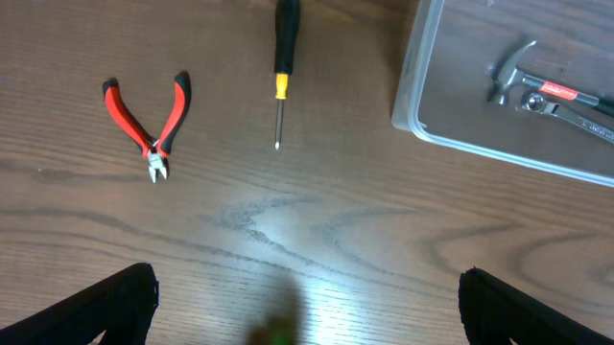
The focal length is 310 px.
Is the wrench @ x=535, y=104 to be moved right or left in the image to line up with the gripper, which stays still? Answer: left
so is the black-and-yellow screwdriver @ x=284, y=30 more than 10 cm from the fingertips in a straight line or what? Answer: yes
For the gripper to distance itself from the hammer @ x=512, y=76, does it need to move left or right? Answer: left
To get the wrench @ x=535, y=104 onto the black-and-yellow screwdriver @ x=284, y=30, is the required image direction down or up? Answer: up
